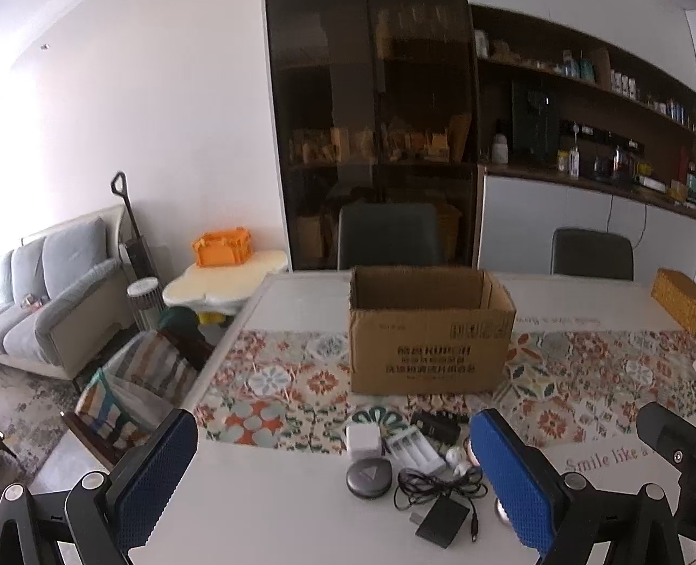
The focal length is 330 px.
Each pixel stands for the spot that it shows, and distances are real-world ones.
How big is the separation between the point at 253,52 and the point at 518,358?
1.848 m

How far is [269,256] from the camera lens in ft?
5.917

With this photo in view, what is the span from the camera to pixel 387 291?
0.566 metres

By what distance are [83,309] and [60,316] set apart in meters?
0.205

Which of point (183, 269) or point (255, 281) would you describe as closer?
point (255, 281)

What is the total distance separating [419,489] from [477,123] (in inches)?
53.01

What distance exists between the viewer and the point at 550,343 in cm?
58.1

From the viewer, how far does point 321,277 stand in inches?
35.85

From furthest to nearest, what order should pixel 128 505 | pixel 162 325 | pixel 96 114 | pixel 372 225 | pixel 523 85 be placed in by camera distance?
pixel 96 114, pixel 523 85, pixel 372 225, pixel 162 325, pixel 128 505

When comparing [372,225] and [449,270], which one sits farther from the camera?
[372,225]

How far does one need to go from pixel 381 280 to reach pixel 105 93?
2301 millimetres

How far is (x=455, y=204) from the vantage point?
151.2 centimetres

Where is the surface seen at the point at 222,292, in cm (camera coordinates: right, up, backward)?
(-57.0, -3.7, -143.6)

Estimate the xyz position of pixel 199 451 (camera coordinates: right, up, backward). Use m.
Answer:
(-0.214, -0.238, -0.396)

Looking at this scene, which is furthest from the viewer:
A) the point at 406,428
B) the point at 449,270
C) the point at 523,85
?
the point at 523,85

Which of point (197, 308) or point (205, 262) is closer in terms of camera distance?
point (197, 308)

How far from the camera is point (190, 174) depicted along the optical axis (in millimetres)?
1742

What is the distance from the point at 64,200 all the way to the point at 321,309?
2510mm

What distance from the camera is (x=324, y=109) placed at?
1.290 metres

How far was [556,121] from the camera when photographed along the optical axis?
1327 mm

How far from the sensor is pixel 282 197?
1.412m

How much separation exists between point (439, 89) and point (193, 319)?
1326 mm

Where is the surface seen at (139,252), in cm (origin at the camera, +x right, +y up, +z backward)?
(-124.3, 20.8, -170.5)
